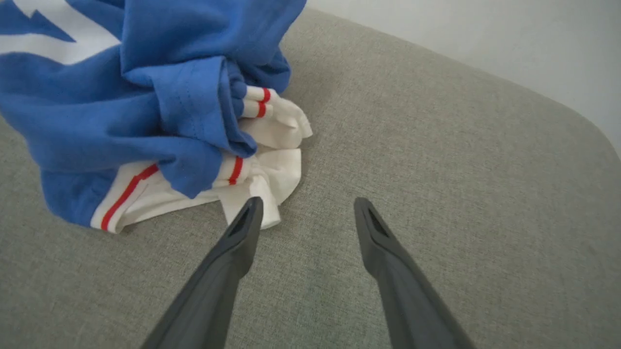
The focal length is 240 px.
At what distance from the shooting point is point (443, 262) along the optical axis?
174 mm

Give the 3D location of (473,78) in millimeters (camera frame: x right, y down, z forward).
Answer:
(215, -124, 305)

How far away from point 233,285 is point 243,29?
0.13m

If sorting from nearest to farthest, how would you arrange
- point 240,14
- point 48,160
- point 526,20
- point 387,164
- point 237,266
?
1. point 237,266
2. point 48,160
3. point 240,14
4. point 387,164
5. point 526,20

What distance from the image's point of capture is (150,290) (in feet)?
0.48

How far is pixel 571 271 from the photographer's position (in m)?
0.19

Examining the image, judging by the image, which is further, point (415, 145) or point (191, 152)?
point (415, 145)

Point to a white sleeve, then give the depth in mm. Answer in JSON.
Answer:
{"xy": [271, 175], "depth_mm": 165}

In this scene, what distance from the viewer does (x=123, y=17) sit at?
121 millimetres

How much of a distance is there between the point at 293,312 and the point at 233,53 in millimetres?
160

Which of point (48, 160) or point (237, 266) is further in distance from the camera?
point (48, 160)

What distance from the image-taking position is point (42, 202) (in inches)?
6.19

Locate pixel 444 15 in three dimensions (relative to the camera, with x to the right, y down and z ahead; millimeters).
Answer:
(223, -260, 380)

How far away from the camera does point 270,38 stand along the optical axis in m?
0.15

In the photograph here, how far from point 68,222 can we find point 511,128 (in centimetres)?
40.8

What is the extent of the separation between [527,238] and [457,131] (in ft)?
0.37

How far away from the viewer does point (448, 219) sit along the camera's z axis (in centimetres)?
19.0

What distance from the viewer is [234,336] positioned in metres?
0.14
